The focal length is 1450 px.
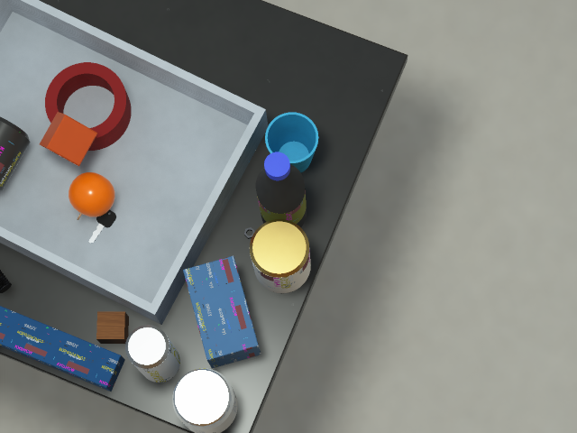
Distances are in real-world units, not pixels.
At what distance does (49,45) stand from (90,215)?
259mm

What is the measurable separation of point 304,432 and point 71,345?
719 millimetres

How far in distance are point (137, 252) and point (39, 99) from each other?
0.829 feet

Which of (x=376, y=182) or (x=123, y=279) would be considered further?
(x=376, y=182)

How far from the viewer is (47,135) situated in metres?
1.85

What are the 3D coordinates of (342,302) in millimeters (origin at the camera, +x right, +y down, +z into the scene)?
(93, 149, 2503)

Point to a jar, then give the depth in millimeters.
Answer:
[205, 401], 1751 millimeters

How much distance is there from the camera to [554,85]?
101.85 inches

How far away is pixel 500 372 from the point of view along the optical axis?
2465 millimetres

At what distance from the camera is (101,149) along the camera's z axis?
1930 mm

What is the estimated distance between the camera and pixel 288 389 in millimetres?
2470

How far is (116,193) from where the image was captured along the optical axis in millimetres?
1915

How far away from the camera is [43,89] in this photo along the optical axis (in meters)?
1.95

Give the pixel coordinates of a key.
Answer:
(103, 223)

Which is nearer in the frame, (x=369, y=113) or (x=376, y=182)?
(x=369, y=113)

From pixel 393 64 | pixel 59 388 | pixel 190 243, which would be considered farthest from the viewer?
pixel 59 388

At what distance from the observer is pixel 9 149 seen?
186.9 centimetres

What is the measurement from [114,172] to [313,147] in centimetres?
27.1

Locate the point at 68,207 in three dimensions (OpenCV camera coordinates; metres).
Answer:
(-0.290, -0.013, 1.912)
